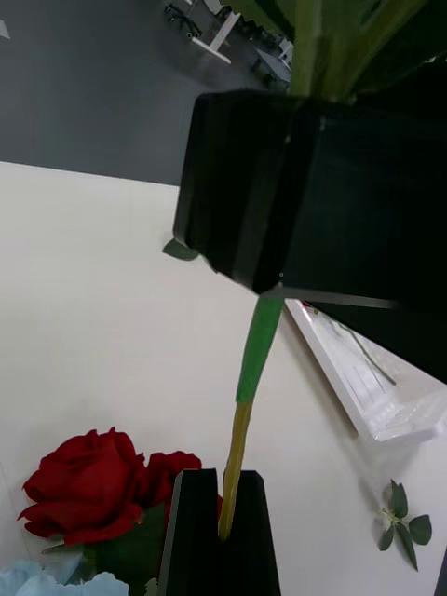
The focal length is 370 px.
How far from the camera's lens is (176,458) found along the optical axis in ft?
1.003

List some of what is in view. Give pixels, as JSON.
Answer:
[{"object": "hanging stem", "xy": [244, 410]}]

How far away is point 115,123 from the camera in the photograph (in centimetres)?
215.5

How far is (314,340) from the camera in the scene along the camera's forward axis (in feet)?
1.941

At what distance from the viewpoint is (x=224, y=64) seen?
4248 millimetres

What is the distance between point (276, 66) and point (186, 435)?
5.837m

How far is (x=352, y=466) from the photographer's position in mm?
536

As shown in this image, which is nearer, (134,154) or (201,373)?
(201,373)

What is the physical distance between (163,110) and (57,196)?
8.244ft

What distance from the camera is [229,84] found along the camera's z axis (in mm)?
3948

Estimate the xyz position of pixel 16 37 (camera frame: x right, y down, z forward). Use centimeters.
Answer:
(-112.2, -142.8, 197.6)

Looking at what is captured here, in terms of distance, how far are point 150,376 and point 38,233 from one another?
0.204m

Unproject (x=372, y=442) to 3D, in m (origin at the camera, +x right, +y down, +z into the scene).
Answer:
(0.224, 0.215, 0.539)

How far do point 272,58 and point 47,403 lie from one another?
6.047m

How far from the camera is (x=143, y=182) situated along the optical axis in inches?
23.05

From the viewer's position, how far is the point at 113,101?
227.0 cm

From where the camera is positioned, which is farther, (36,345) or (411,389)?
(411,389)

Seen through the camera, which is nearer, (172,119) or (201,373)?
(201,373)
